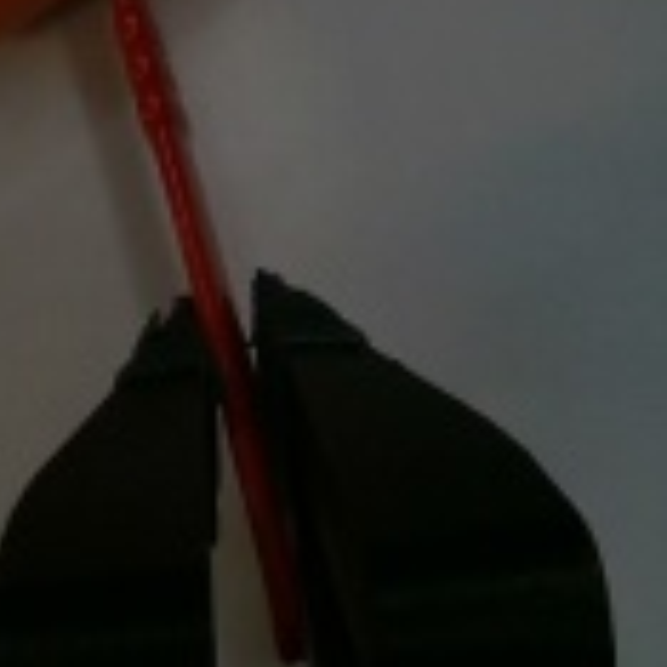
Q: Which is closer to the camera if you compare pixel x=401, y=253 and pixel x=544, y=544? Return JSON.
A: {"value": "pixel x=544, y=544"}
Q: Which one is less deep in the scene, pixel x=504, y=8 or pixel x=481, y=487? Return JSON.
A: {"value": "pixel x=481, y=487"}
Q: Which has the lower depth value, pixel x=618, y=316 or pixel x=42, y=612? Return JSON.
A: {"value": "pixel x=42, y=612"}
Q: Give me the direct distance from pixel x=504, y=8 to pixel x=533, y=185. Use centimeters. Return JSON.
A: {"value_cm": 2.8}
